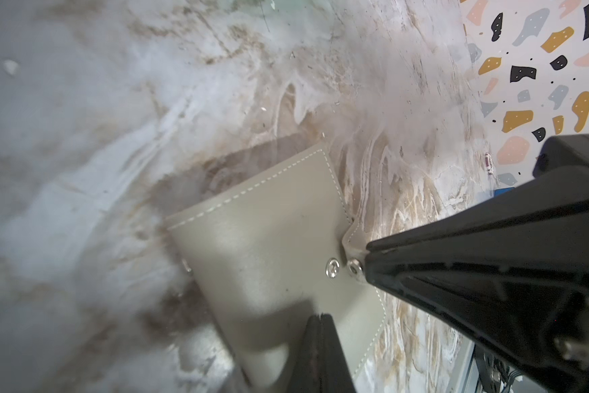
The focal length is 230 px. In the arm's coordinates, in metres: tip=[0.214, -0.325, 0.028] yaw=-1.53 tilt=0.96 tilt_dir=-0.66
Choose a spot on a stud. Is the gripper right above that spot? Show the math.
Stud: pixel (332, 268)
Where the gripper would land: (290, 322)
Gap right in the image: about 0.010 m
Gap up in the image: about 0.023 m
Image right, in the arm's axes = (cos(yaw), sin(yaw)) = (cos(-1.53), sin(-1.53)) = (0.041, -0.999)
Image up, in the arm's axes = (-sin(yaw), cos(yaw)) = (0.999, 0.041)
Move = gap right * image right + gap up * image up = 0.010 * (0.041, -0.999) + 0.023 * (0.999, 0.041) = (0.023, -0.009) m
New position = tip + move = (0.214, -0.325) + (0.023, -0.009) = (0.237, -0.334) m
Length of the move = sqrt(0.023^2 + (-0.009)^2) = 0.025 m
Lined up (within 0.02 m)? 0.025 >= 0.02, so no
